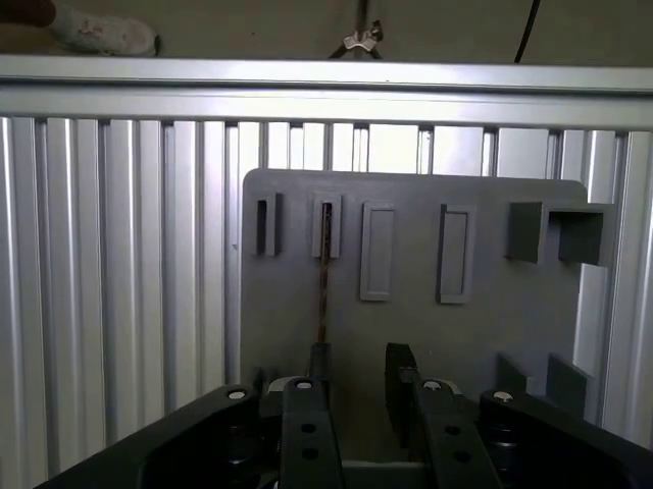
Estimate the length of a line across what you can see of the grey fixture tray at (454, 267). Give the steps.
Real size ≈ 20.6 cm
Edges: (241, 312), (574, 323)
Apparent size = √((574 - 241)² + (323 - 312)²) = 333 px
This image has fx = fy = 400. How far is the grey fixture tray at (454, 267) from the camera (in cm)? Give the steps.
Distance from the camera = focal length · real size / apparent size = 400 · 20.6 / 333 = 24.7 cm
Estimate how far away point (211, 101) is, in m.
0.24
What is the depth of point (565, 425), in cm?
9.4
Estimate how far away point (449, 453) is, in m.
0.08
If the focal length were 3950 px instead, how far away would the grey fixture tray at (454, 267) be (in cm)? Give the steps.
Distance from the camera = focal length · real size / apparent size = 3950 · 20.6 / 333 = 244.4 cm
